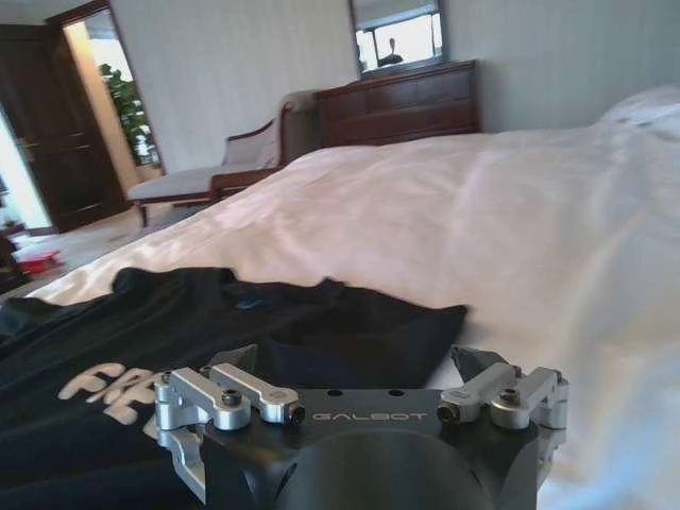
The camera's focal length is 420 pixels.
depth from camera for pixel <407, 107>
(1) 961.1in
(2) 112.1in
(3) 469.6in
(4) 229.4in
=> 2
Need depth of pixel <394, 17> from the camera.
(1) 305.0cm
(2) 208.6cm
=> 1
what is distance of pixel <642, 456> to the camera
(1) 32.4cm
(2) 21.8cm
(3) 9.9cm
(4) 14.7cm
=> 2
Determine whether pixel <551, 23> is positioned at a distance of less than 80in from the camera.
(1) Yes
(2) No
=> 2
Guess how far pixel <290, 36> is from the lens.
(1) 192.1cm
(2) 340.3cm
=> 2
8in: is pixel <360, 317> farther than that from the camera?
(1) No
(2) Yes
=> 2
